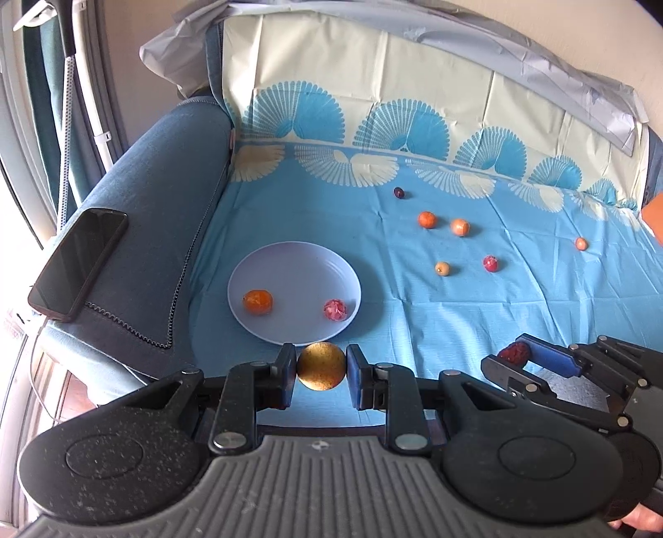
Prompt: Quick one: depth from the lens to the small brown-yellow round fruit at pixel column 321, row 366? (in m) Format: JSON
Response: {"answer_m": 0.129}

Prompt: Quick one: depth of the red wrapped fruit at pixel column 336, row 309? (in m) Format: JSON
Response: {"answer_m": 0.428}

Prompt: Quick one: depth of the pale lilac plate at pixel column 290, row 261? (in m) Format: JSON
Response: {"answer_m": 0.506}

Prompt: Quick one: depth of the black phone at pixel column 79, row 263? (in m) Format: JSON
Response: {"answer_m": 0.267}

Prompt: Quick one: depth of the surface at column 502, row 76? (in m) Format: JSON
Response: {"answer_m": 0.616}

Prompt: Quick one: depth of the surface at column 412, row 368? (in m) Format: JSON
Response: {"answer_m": 0.399}

